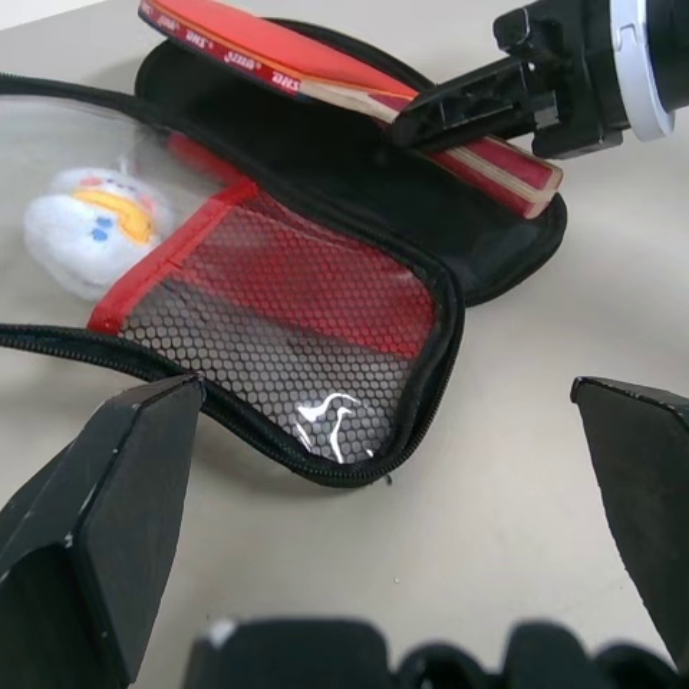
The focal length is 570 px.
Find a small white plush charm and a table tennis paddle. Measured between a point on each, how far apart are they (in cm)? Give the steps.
Small white plush charm: pixel (101, 218), depth ≈ 20.6 cm
Table tennis paddle: pixel (284, 61), depth ≈ 26.0 cm
Offset across the image ≈ 10.5 cm
Depth offset = 26.0 - 20.6 = 5.4 cm
Distance = √(offset across the image² + depth offset²) = √(10.5² + 5.4²) = 11.8 cm
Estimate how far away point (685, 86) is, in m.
0.197
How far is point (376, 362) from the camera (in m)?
0.208
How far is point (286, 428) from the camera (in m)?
0.174
